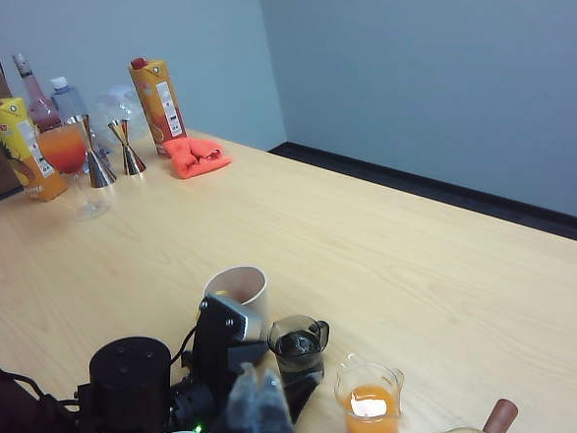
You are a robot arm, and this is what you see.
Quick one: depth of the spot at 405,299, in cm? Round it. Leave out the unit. 58
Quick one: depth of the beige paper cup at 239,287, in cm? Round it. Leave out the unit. 55
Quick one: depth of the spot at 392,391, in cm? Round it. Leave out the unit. 43
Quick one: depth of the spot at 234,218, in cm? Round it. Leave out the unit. 83
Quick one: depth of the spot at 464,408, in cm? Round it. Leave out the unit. 44
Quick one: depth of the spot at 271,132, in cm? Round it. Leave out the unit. 270
